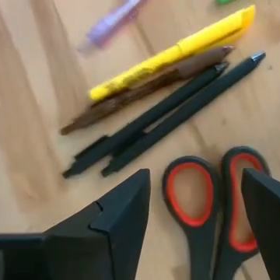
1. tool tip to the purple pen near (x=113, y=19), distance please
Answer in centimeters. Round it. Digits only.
16
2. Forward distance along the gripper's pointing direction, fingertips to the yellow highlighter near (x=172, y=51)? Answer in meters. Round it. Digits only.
0.10
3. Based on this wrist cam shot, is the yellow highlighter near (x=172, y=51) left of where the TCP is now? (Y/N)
Y
